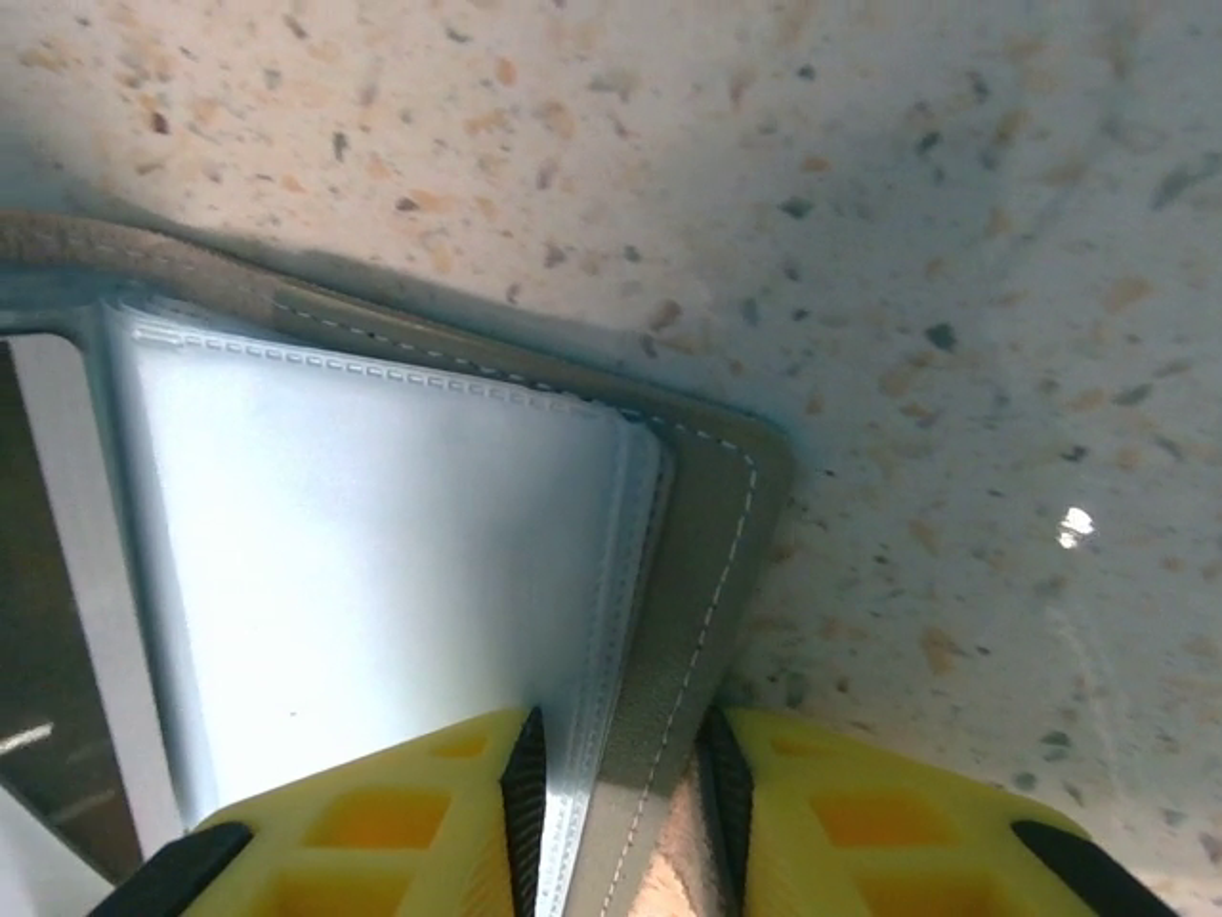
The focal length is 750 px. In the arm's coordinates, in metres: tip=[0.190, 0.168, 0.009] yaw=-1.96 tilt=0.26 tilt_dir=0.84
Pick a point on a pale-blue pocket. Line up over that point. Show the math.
Pale-blue pocket: pixel (382, 554)
Where the gripper would land: (624, 744)
Offset right in the image ~ -0.029 m
Offset up in the image ~ 0.024 m
Image right, in the arm's axes = (cos(yaw), sin(yaw)) = (cos(-1.96), sin(-1.96)) = (-0.379, -0.925)
Image up, in the arm's axes = (-sin(yaw), cos(yaw)) = (0.925, -0.379)
Move = offset right * image right + offset up * image up = -0.029 * (-0.379, -0.925) + 0.024 * (0.925, -0.379) = (0.033, 0.018) m
Target = tip + move = (0.190, 0.168) + (0.033, 0.018) = (0.223, 0.186) m
Distance to move = sqrt(0.033**2 + 0.018**2) = 0.038 m
Already lined up (within 0.02 m)? 0.038 >= 0.02, so no
